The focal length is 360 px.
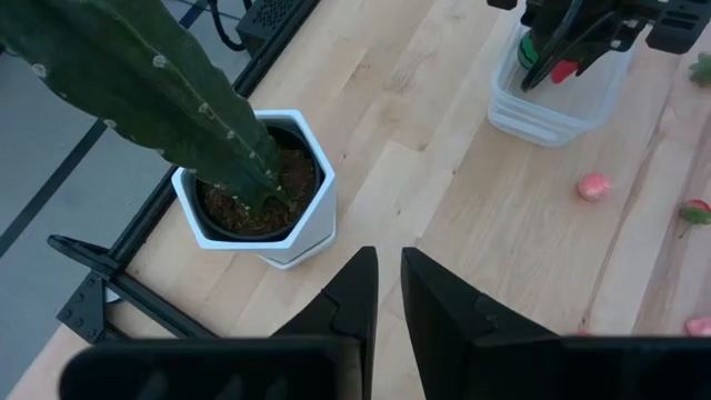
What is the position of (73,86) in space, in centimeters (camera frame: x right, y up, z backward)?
(-11.1, 4.6, -13.9)

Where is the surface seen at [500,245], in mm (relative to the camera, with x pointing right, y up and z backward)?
(161, -47, -407)

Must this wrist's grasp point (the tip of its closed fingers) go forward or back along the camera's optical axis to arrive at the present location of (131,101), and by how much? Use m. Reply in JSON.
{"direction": "forward", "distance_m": 0.052}

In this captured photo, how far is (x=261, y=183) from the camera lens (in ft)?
0.908

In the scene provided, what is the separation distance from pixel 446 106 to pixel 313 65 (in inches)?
7.61

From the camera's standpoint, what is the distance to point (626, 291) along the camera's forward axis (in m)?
0.380

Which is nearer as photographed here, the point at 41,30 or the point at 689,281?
the point at 41,30

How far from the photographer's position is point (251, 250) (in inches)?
11.76

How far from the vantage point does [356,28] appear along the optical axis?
0.519 m

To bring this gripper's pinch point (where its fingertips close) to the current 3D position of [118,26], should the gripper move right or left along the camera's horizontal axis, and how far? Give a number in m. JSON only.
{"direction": "left", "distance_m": 0.102}

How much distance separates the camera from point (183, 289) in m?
0.426

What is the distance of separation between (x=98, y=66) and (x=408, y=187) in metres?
0.340

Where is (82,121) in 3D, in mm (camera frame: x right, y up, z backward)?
(-1201, 358, -1552)

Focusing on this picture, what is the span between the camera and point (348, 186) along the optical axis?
446 millimetres

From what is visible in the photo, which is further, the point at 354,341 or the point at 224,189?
the point at 224,189

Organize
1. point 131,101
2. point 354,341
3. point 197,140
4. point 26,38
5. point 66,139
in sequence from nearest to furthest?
point 354,341, point 26,38, point 131,101, point 197,140, point 66,139

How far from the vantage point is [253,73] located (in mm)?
496

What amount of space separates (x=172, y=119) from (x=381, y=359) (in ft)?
1.026

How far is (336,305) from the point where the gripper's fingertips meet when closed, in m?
0.042

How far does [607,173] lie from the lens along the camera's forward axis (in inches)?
16.55

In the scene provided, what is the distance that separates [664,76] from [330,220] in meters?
0.460

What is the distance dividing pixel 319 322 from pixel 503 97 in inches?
14.88

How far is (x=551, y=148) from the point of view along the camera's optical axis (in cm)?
43.6

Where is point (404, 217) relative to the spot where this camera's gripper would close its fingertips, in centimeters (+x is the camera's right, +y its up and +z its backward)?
(4.5, 0.3, -31.8)

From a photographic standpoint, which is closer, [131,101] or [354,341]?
[354,341]

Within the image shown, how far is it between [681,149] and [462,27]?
310 millimetres

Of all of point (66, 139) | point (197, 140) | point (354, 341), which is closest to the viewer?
point (354, 341)
